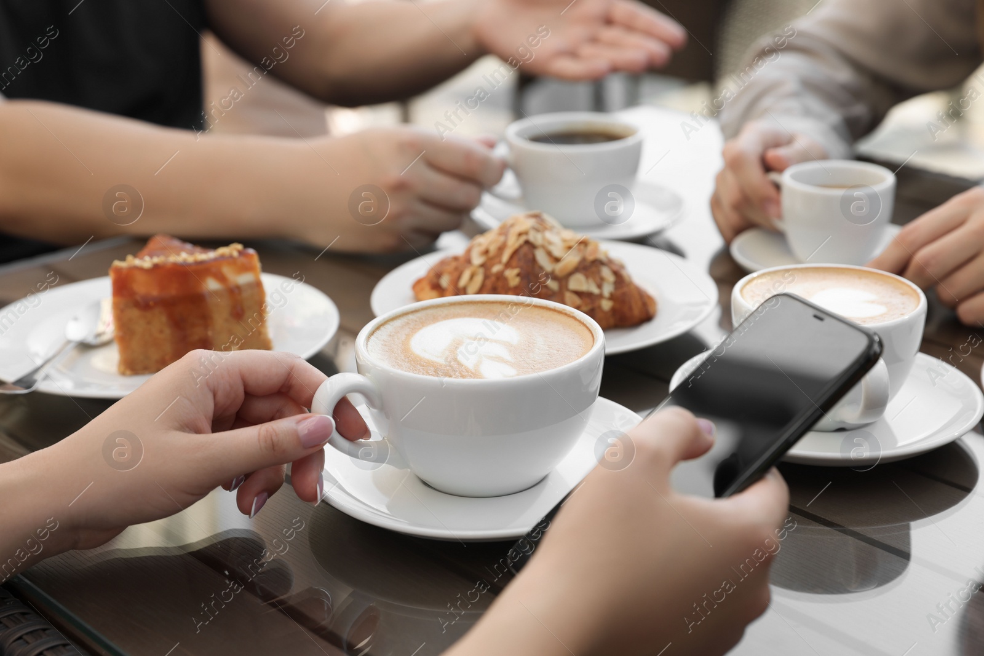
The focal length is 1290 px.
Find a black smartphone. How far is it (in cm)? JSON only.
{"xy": [757, 396], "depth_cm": 48.3}
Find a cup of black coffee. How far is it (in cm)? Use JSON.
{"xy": [575, 165], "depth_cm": 76.7}
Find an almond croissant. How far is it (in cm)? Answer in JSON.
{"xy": [541, 270], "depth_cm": 65.4}
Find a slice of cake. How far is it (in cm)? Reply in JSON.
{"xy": [186, 302], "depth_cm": 63.0}
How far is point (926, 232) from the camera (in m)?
0.64
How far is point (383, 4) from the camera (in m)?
1.04
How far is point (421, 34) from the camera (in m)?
1.00
